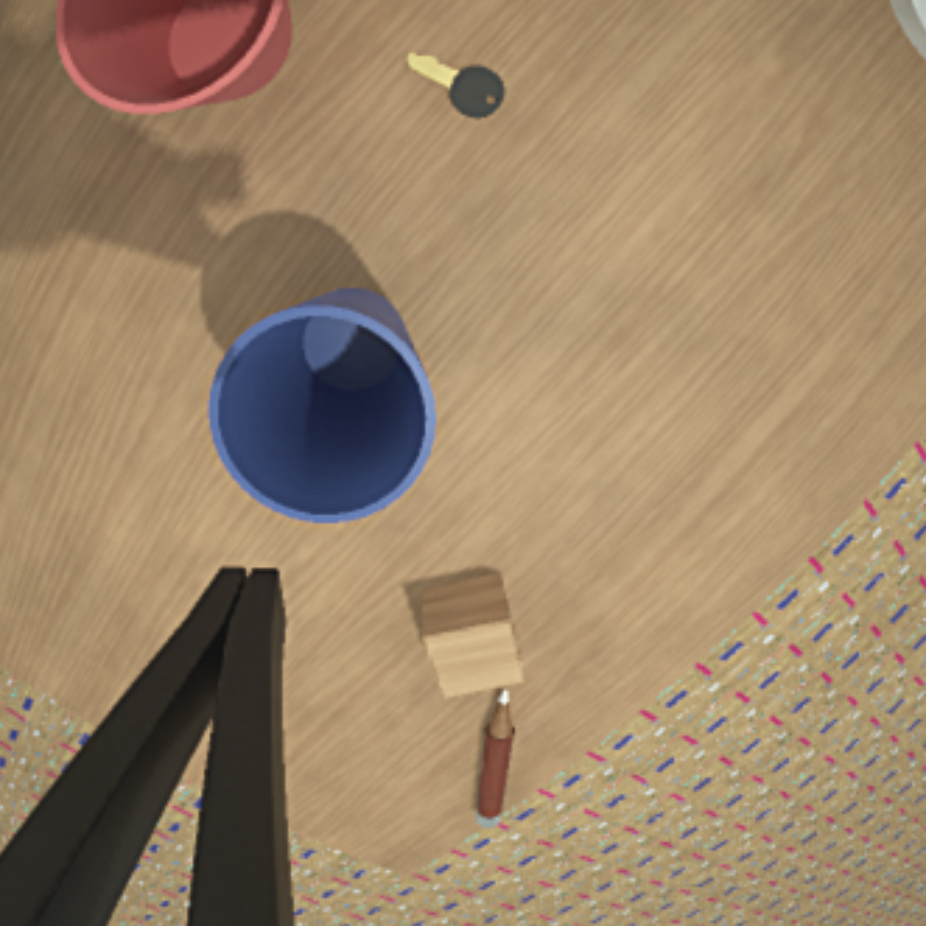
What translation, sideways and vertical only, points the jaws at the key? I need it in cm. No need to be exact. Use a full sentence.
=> Lining the jaws up with the key requires a translation of 4 cm to the right and 11 cm up.
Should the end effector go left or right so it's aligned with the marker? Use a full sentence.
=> The marker is positioned to the gripper's right.
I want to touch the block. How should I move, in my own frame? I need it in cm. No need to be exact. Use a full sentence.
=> I can touch the block with my fingertips by moving 5 cm to the right, 13 cm down and 15 cm forward.
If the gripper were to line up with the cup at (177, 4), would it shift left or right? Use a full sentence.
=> To bring the tool in line with the cup at (177, 4), nudge it left.
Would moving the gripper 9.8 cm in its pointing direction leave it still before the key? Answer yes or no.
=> yes
